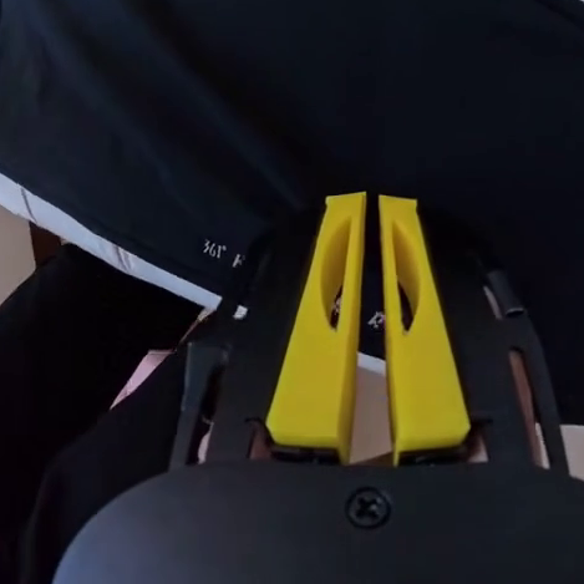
In this picture, how far from the camera is pixel column 425, row 5?
107 millimeters
If you stretched a string from pixel column 425, row 5 straight to pixel column 560, row 4, how long would it be?
62 millimeters
Pixel column 74, row 232 and pixel column 132, row 193: which is further from the camera?
pixel column 74, row 232
quick check: pixel column 560, row 4 or pixel column 120, row 168 closer to cam?
pixel column 560, row 4
Please give distance of pixel column 569, row 308 from pixel column 74, row 232.
372 millimeters
camera to pixel column 122, row 183 distance pls
204 millimeters
How far is pixel column 122, row 183 to pixel column 132, row 193?
10 millimeters
Find the depth of pixel column 569, row 308.
136 millimeters
